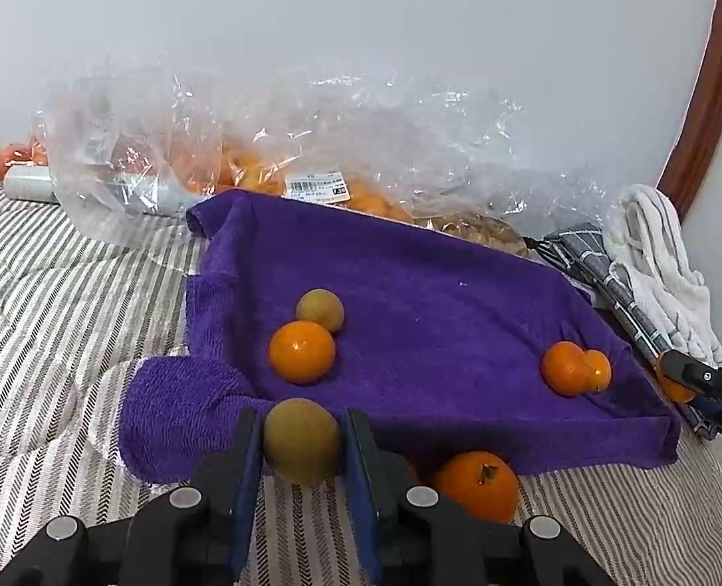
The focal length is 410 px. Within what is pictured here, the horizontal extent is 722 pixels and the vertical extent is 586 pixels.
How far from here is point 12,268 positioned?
0.197m

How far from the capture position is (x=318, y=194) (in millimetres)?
373

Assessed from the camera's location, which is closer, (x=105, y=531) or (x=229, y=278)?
(x=105, y=531)

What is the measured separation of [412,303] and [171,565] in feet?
0.864

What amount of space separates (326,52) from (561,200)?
30.4 centimetres

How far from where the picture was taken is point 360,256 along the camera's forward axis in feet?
1.071

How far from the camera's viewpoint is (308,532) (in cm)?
14.4

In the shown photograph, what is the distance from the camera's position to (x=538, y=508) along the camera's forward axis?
0.617 feet

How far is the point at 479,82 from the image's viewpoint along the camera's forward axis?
1.423ft

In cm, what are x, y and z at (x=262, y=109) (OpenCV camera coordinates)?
(-9.6, -19.1, 38.4)

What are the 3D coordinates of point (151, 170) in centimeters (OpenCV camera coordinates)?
(-16.1, -9.9, 28.1)

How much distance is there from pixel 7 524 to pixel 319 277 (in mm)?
243

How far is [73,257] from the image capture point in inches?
8.97

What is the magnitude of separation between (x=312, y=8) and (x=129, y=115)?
214 mm

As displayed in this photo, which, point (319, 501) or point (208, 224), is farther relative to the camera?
point (208, 224)

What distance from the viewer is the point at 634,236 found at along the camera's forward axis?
0.461 meters

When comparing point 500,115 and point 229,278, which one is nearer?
point 229,278

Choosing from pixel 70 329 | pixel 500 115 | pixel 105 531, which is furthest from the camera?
pixel 500 115

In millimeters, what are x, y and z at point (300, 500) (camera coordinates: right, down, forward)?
(-23, 87, 155)

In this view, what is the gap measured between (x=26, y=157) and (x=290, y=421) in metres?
0.350

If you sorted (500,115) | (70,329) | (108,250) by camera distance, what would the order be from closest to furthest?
1. (70,329)
2. (108,250)
3. (500,115)

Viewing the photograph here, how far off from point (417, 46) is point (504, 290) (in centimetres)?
27.9

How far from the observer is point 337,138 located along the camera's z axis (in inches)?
15.37
